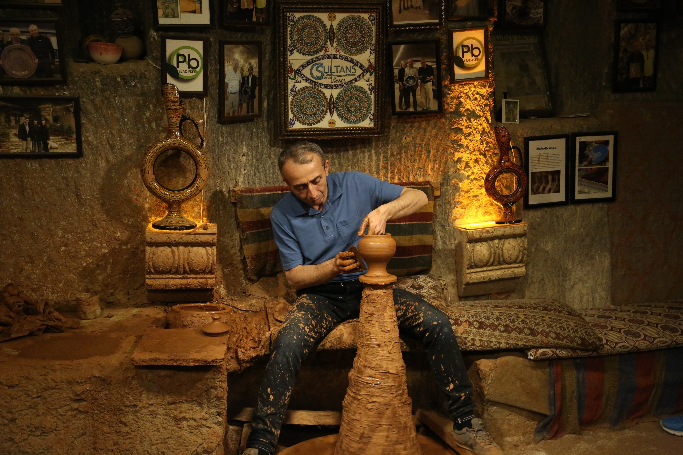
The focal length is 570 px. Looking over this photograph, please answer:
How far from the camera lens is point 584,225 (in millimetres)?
4258

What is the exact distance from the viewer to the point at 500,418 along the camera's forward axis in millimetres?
3268

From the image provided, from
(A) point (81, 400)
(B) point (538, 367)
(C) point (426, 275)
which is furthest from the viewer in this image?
(C) point (426, 275)

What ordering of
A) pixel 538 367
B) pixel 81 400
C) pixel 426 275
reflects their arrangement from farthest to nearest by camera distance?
pixel 426 275 > pixel 538 367 > pixel 81 400

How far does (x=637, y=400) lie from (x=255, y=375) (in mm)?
2358

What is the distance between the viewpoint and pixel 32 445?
2771 mm

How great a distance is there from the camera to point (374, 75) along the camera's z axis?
12.5 feet

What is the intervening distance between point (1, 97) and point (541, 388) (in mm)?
3657

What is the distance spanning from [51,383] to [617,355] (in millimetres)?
3170

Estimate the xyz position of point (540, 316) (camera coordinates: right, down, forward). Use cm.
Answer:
(123, 55, 349)

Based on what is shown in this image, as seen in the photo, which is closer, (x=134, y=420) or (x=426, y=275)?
(x=134, y=420)

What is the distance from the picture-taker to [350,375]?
2641mm

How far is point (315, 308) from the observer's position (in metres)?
3.12

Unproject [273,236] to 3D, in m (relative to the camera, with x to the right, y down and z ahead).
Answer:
(-0.46, 0.06, 3.79)

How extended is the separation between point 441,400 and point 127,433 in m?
1.85

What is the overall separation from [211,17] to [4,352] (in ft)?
7.39

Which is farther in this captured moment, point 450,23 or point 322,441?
point 450,23

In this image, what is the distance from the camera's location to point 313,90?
3764 millimetres

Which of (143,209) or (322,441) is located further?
(143,209)

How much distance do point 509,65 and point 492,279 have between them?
70.4 inches

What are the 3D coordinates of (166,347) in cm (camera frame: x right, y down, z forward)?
(-90, 61, 290)

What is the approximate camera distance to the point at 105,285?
12.3ft

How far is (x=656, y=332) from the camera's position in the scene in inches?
139
